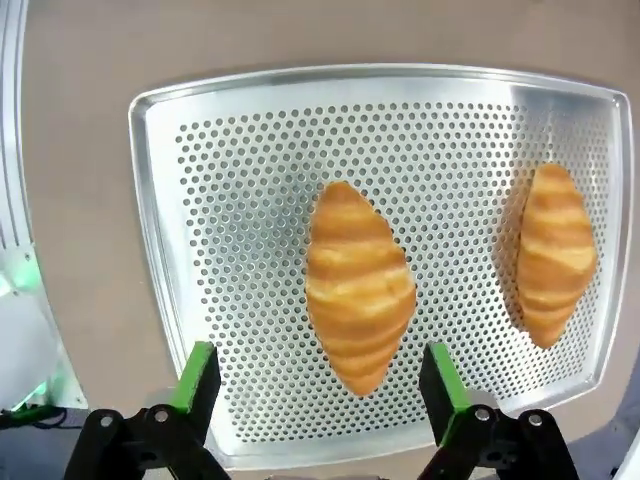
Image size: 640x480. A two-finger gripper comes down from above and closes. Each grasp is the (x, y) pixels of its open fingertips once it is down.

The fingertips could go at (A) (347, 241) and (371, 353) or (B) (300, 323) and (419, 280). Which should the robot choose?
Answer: B

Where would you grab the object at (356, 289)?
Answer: [[293, 318], [421, 269]]

